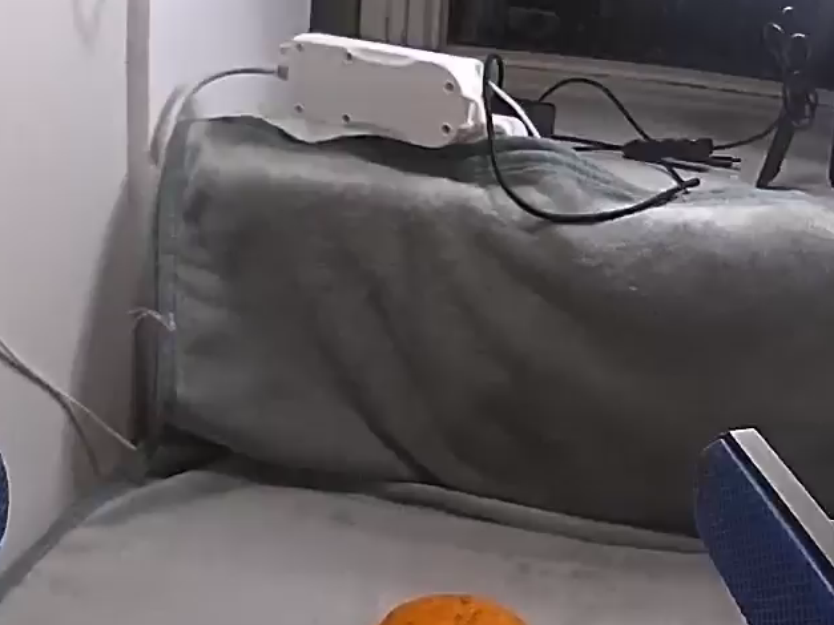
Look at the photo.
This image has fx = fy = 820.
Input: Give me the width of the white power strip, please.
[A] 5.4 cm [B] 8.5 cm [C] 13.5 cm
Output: A
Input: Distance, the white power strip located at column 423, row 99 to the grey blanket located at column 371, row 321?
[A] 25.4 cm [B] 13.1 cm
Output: B
